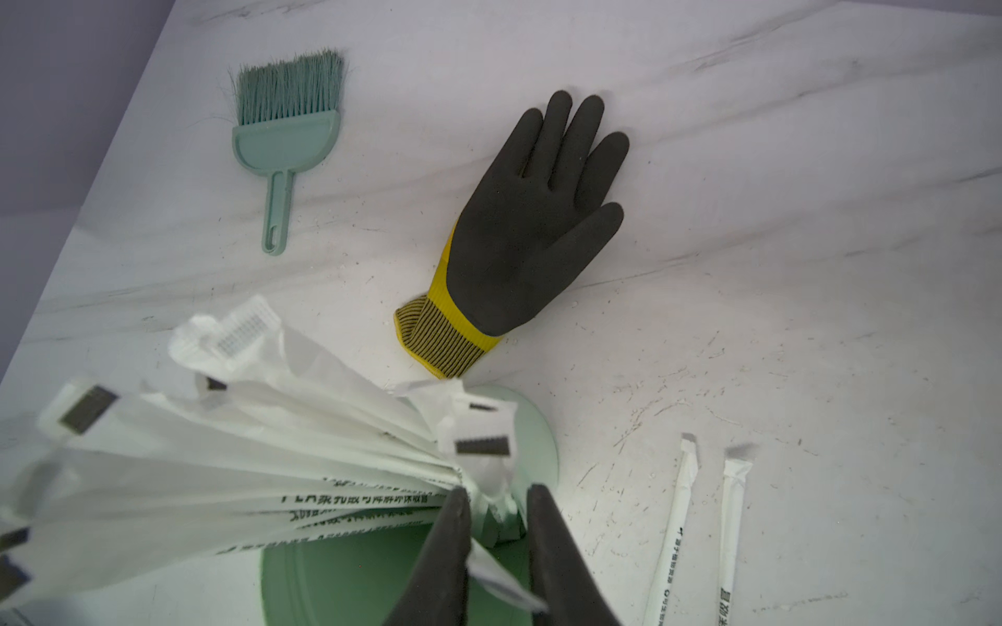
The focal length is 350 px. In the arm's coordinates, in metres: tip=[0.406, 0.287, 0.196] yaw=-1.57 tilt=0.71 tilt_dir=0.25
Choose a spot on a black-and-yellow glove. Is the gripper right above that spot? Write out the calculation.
Black-and-yellow glove: pixel (536, 217)
Going straight down, the gripper lands at: (544, 433)
Gap right in the picture ≈ -0.002 m
Gap up in the picture ≈ 0.150 m
Picture right, in the arm's axes = (cos(yaw), sin(yaw)) = (cos(-1.57), sin(-1.57)) = (0.001, -1.000)
Picture up, in the arm's axes = (-sin(yaw), cos(yaw)) = (1.000, 0.001)
Move = gap right × picture right + gap up × picture up = -0.002 × (0.001, -1.000) + 0.150 × (1.000, 0.001) = (0.150, 0.002) m
New position = tip + move = (0.406, 0.287) + (0.150, 0.002) = (0.556, 0.289) m
Length of the move = √(0.150² + 0.002²) = 0.150 m
Lined up (within 0.02 m)? 0.150 ≥ 0.02, so no
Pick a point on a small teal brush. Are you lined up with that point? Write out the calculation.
Small teal brush: pixel (287, 124)
Going straight down, the gripper lands at: (544, 433)
Gap right in the picture ≈ -0.249 m
Gap up in the picture ≈ 0.269 m
Picture right, in the arm's axes = (cos(yaw), sin(yaw)) = (cos(-1.57), sin(-1.57)) = (0.001, -1.000)
Picture up, in the arm's axes = (-sin(yaw), cos(yaw)) = (1.000, 0.001)
Move = gap right × picture right + gap up × picture up = -0.249 × (0.001, -1.000) + 0.269 × (1.000, 0.001) = (0.269, 0.249) m
New position = tip + move = (0.406, 0.287) + (0.269, 0.249) = (0.675, 0.536) m
Length of the move = √(0.269² + 0.249²) = 0.367 m
Lined up (within 0.02 m)? 0.367 ≥ 0.02, so no
